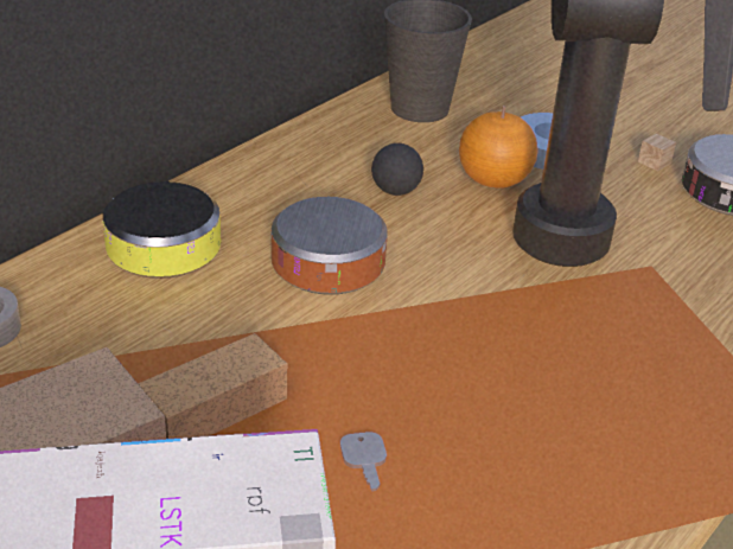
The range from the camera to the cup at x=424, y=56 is 962 millimeters.
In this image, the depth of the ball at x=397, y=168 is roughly 877 millimeters.
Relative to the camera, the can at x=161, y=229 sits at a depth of 787 millimeters.
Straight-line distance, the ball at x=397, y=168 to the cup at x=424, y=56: 139 millimeters.
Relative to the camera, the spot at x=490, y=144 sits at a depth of 885 millimeters.
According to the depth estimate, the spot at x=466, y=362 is 739 millimeters from the camera.
